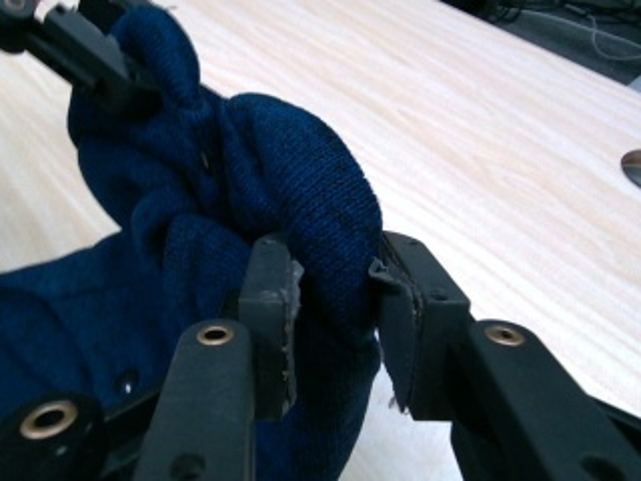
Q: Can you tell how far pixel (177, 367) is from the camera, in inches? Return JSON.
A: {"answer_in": 2.4}
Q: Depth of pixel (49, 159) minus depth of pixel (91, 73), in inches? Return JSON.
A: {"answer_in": 7.3}
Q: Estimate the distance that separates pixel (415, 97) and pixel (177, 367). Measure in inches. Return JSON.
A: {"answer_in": 13.8}
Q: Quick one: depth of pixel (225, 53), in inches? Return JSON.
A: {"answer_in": 15.6}
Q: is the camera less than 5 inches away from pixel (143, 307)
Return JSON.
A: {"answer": false}
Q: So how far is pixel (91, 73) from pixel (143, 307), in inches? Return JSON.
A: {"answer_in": 5.8}
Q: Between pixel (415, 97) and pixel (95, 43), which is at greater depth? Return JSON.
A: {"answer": "pixel (415, 97)"}
